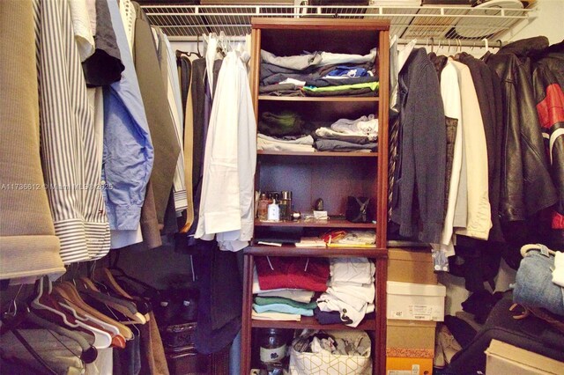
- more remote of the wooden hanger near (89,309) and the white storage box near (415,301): the white storage box
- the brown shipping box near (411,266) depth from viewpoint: 5.7 feet
